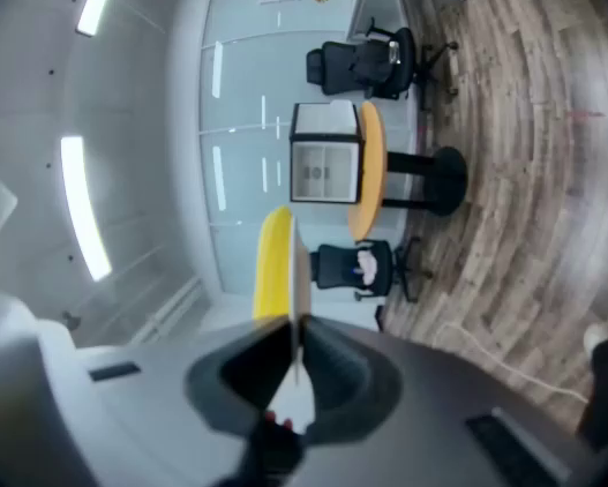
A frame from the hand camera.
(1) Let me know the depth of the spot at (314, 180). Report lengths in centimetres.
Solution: Somewhere near 124.4 centimetres.
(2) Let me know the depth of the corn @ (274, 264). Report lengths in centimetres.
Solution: Somewhere near 13.9 centimetres.
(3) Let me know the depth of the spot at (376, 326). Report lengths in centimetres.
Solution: Somewhere near 214.2 centimetres.
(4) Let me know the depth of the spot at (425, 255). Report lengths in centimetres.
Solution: Somewhere near 139.8 centimetres.
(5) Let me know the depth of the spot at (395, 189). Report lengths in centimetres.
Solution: Somewhere near 164.2 centimetres.
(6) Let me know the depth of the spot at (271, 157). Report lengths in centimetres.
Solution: Somewhere near 160.9 centimetres.
